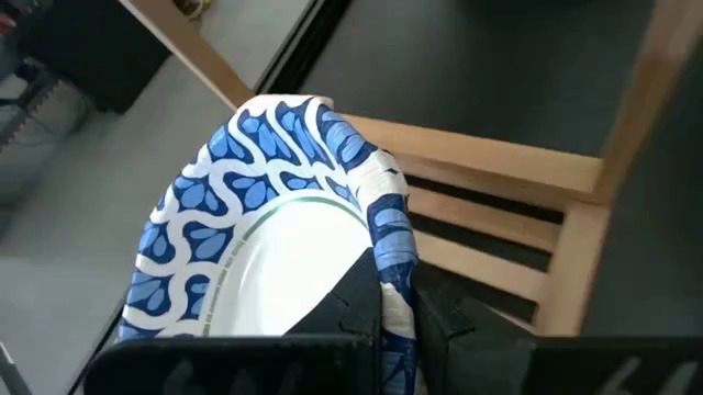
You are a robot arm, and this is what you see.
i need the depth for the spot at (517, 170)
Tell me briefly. Maybe 18.0 cm.
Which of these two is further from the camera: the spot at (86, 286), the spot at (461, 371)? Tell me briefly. The spot at (86, 286), by depth.
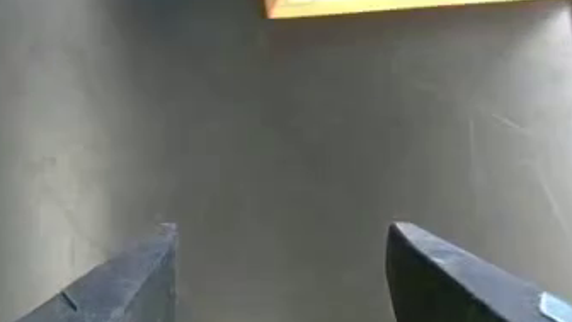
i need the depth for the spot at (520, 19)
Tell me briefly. Maybe 43.7 cm.
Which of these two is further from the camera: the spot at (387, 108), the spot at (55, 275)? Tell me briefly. The spot at (387, 108), by depth.
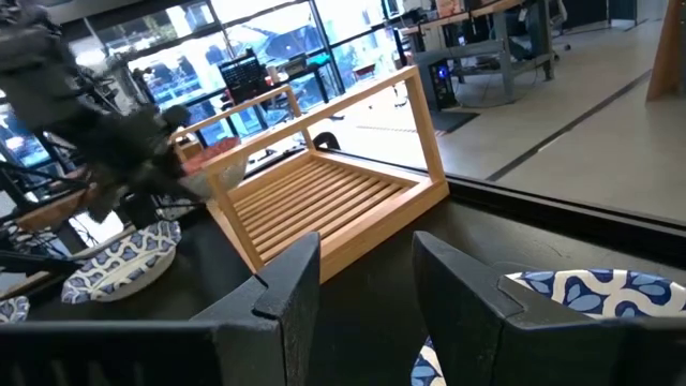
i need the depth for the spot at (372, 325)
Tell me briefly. Maybe 31.4 cm.
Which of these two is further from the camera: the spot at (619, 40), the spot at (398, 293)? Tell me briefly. The spot at (619, 40), by depth.
